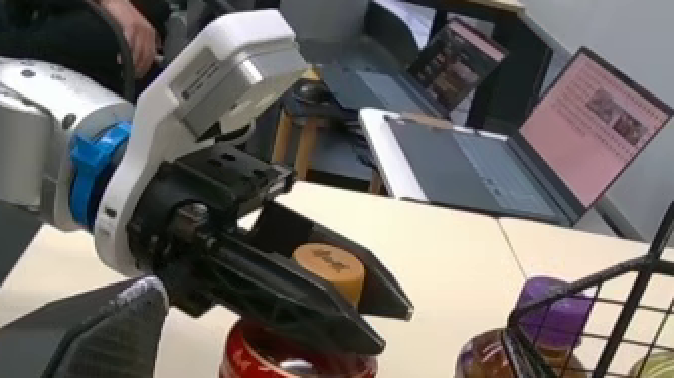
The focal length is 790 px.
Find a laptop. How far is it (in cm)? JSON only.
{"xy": [544, 173], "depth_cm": 118.8}
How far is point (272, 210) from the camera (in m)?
0.32
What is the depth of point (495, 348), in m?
0.31
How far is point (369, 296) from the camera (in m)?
0.31
